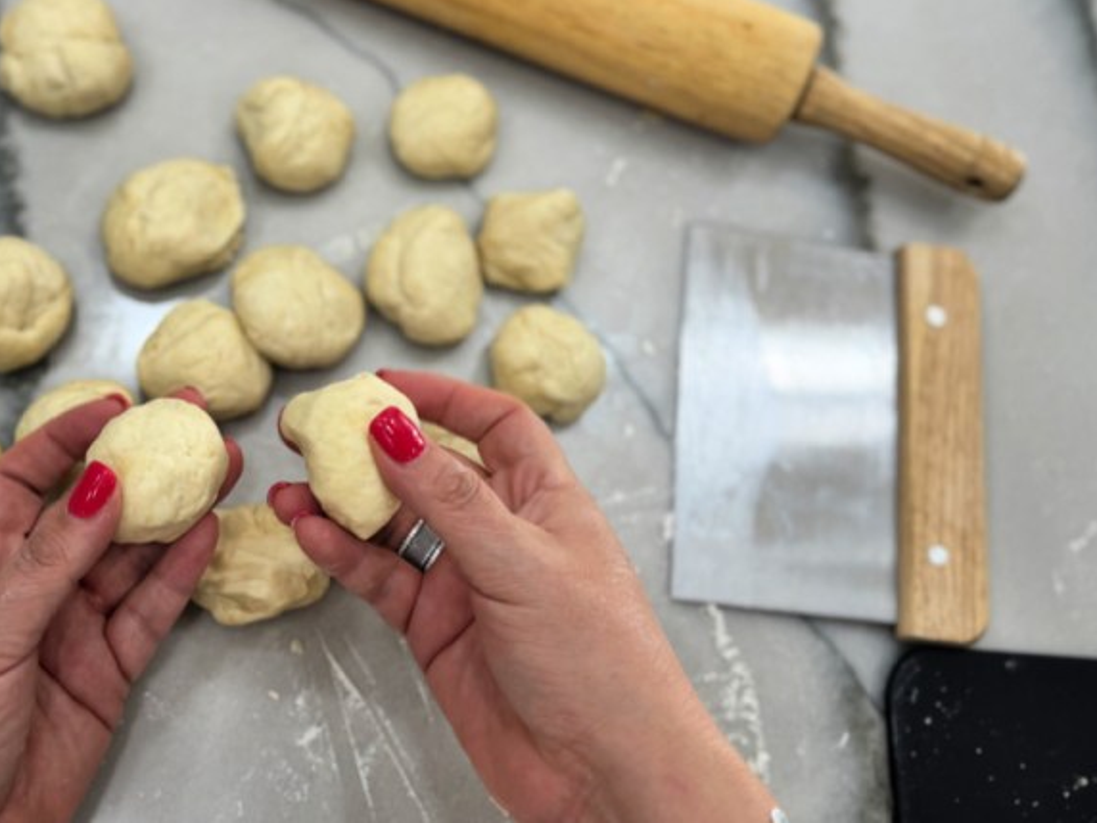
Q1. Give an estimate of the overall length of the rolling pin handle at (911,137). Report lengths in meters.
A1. 0.091 m

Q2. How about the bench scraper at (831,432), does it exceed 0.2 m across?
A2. no

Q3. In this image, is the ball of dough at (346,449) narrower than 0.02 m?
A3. no

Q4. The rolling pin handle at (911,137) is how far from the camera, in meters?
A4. 0.706 m

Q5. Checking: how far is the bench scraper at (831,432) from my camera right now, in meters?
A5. 0.685 m

